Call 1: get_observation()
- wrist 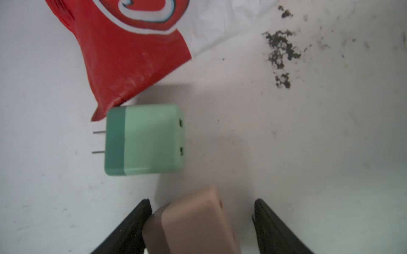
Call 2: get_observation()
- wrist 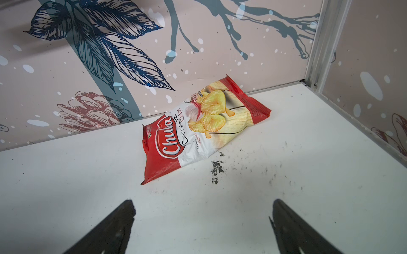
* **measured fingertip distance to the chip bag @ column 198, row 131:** 20.6 centimeters.
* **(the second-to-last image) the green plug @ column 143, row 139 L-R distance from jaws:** 3.4 centimeters left.
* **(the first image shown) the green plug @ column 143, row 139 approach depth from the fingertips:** 1.2 centimeters.
